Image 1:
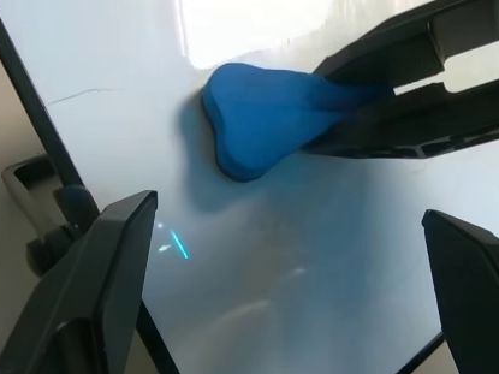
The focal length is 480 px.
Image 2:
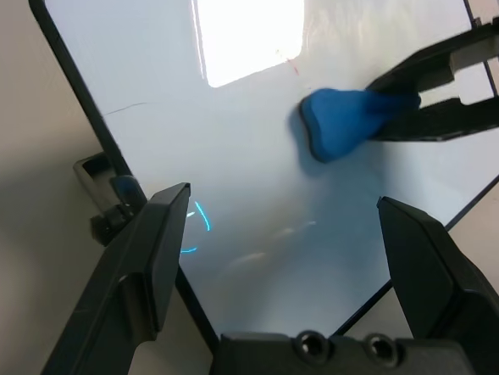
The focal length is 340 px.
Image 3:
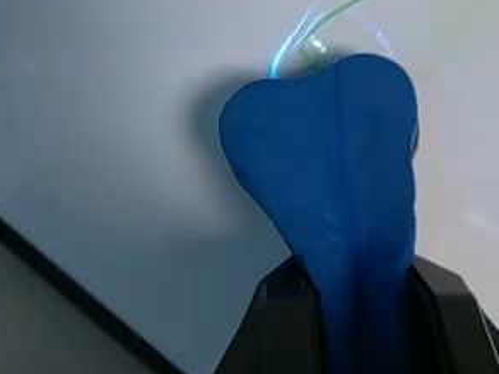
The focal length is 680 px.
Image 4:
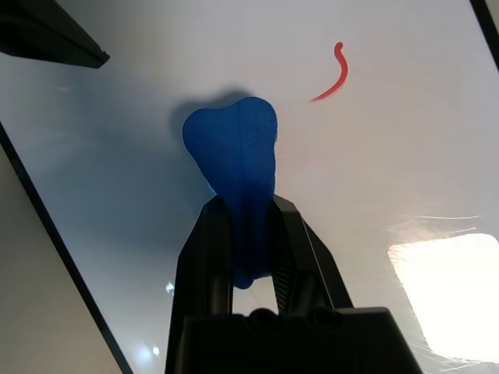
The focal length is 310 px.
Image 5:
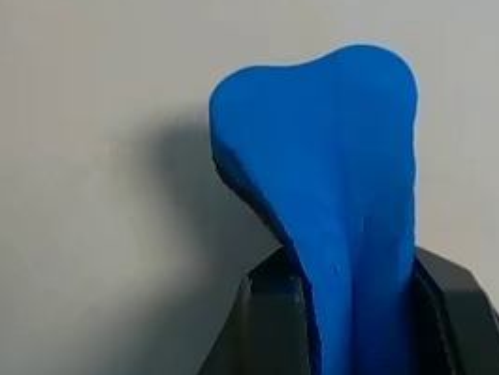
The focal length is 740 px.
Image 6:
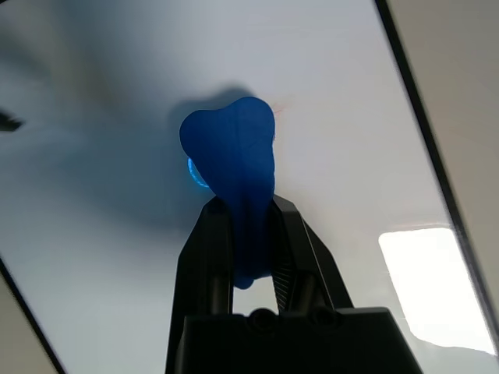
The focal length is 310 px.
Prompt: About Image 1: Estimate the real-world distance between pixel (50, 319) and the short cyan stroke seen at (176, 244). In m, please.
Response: 0.08

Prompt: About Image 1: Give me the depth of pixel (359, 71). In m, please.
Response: 0.17

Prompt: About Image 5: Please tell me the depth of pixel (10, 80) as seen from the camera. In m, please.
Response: 0.18

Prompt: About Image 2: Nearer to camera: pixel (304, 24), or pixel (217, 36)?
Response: pixel (217, 36)

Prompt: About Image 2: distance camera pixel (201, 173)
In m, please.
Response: 0.16

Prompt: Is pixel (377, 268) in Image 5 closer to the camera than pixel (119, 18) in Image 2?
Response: Yes.

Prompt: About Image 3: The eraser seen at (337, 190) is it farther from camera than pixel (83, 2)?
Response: No.

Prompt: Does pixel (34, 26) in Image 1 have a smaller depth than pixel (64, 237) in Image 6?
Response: Yes.

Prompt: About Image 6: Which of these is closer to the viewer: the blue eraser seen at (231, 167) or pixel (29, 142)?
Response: blue eraser seen at (231, 167)

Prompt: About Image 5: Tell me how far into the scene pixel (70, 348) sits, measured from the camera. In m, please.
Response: 0.16

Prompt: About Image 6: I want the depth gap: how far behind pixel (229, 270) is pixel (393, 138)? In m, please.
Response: 0.07

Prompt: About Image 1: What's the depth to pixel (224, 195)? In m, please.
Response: 0.16

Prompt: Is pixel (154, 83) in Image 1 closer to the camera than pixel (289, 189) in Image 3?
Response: No.

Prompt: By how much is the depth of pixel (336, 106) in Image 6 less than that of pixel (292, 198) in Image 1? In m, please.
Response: 0.03

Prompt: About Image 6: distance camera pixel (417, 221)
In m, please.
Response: 0.16

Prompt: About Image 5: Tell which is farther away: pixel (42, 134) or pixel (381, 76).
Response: pixel (42, 134)

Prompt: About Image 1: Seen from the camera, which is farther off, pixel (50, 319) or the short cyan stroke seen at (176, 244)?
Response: short cyan stroke seen at (176, 244)

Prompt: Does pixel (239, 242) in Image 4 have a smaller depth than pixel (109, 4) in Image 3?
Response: Yes.

